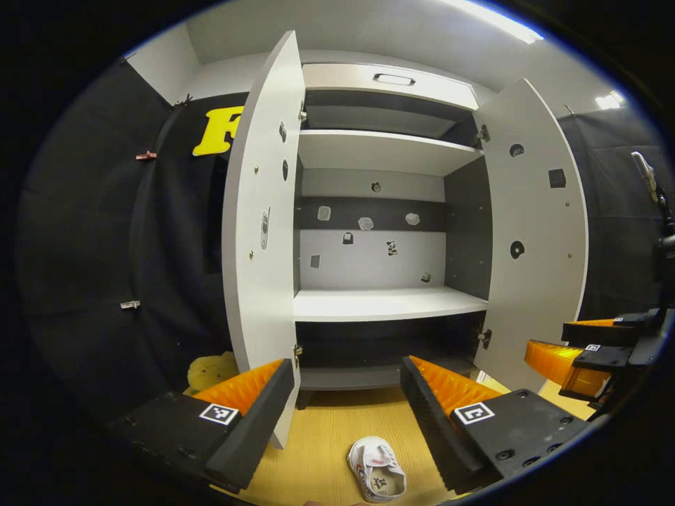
1. Camera distance of the point at [335, 106]?
About 528 millimetres.
2. Is the point at [303, 151] nearer than 200 millimetres to the camera or not?
No.
3. which one is more distant the point at [332, 118] or the point at [441, 150]
The point at [332, 118].
4. checking depth order, the point at [233, 370] or the point at [370, 222] nearer the camera?
The point at [233, 370].
5. In this picture, how far from the camera is the point at [286, 329]?
About 349 millimetres.
6. Measure the point at [332, 118] to the point at [286, 329], straight line.
About 687 millimetres.
7. Determine the distance from the point at [303, 151] to the point at [233, 370].
About 720 millimetres.
